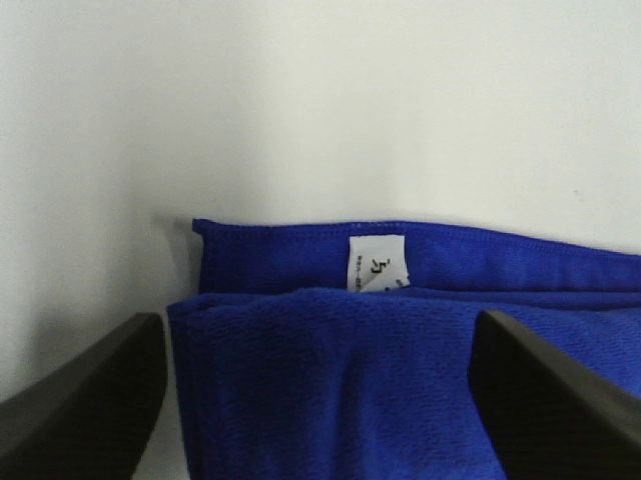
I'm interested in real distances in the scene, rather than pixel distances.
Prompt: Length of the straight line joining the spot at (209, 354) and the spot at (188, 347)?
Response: 0.006 m

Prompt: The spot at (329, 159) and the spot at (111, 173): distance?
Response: 0.079 m

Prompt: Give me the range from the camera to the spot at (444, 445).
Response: 0.148 m

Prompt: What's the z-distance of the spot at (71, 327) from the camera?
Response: 0.158 m

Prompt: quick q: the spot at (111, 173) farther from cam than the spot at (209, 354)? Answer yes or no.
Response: yes

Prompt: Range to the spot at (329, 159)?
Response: 0.196 m

